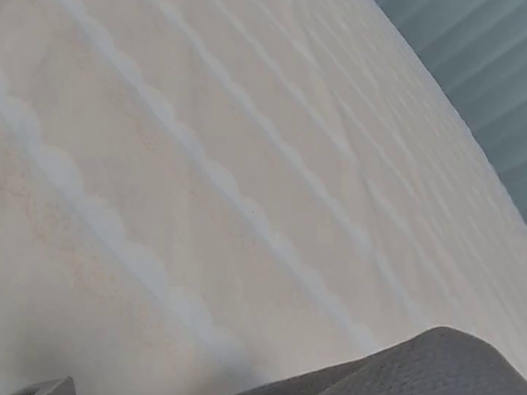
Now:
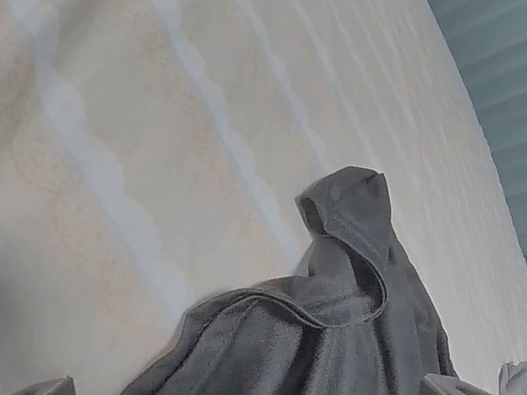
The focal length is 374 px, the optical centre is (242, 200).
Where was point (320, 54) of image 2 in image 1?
[153, 110]
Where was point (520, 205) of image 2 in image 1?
[518, 178]
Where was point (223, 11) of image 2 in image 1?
out of view
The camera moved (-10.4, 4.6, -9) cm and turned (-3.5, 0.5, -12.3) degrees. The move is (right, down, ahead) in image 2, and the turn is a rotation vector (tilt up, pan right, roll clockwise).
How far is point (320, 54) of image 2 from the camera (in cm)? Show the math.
In image 1: (153, 110)
Lens distortion: too large to triangulate
Estimated depth ≈ 29.5 cm
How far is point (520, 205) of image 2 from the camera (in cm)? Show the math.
In image 1: (518, 178)
Lens distortion: too large to triangulate
Estimated depth ≈ 137.5 cm
